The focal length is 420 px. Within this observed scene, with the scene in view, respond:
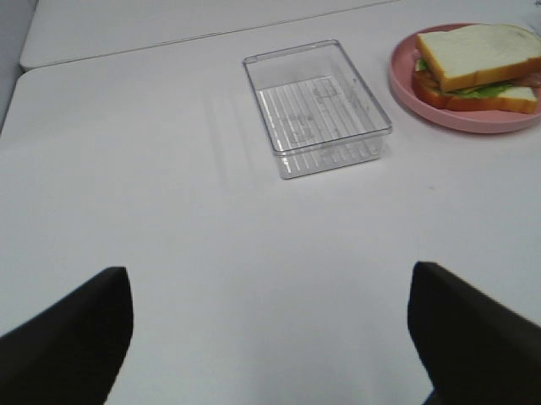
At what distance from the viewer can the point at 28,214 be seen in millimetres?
468

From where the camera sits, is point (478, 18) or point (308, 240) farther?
point (478, 18)

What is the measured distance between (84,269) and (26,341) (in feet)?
1.209

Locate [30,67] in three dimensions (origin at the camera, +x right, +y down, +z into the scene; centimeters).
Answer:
(-37.8, -18.4, 66.7)

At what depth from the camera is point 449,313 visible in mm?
98

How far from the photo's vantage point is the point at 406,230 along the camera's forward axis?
0.418 meters

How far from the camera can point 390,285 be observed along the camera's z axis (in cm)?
38.1

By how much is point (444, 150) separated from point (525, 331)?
17.15 inches

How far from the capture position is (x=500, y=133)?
0.494 metres

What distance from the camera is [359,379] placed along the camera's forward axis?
0.331 metres

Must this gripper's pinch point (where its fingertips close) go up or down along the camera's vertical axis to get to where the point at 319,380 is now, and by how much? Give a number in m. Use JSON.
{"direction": "down", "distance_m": 0.124}

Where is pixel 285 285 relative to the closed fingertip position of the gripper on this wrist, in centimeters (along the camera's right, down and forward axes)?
(1.5, 6.3, 26.8)

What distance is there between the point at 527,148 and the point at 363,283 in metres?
0.263

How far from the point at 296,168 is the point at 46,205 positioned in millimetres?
285

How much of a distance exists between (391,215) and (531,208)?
0.452 ft

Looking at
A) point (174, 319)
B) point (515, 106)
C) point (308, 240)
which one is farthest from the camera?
point (515, 106)

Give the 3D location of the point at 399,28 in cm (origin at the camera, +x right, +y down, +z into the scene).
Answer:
(20.4, -24.5, 65.9)

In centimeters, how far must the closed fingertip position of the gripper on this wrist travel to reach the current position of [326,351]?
25.5

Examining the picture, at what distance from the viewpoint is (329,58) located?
574 mm

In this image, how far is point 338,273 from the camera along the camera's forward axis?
392 mm

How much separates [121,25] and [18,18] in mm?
165

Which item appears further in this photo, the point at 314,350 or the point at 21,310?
the point at 21,310

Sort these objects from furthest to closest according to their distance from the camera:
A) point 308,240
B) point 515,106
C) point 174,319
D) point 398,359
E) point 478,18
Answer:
point 478,18 > point 515,106 > point 308,240 > point 174,319 > point 398,359

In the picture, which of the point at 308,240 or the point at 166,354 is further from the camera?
the point at 308,240

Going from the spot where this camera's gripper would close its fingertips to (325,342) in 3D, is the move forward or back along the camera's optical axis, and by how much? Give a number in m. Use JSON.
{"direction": "forward", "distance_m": 0.231}

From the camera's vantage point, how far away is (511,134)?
0.492 meters

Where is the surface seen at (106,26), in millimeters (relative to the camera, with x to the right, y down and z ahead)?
(-283, -274, 731)
